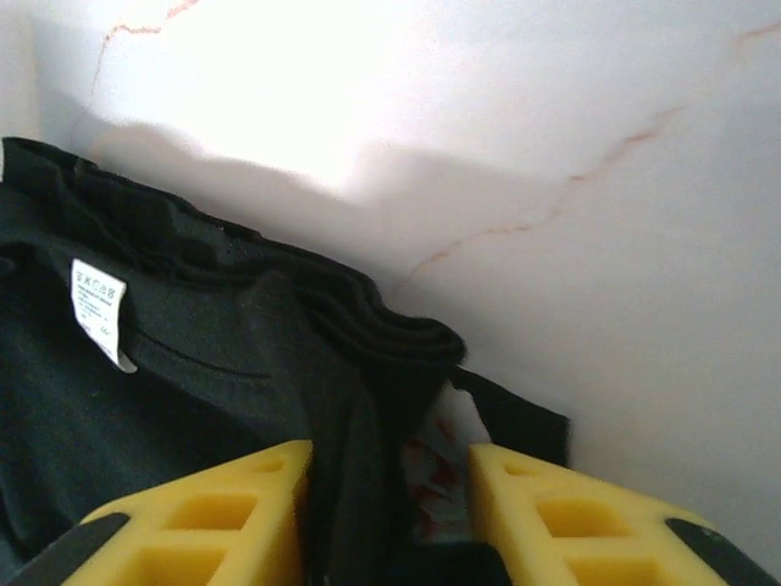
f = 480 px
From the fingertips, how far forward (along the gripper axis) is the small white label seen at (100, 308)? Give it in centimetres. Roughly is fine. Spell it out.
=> five centimetres
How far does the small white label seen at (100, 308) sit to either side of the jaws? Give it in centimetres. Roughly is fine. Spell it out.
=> eight centimetres to the left
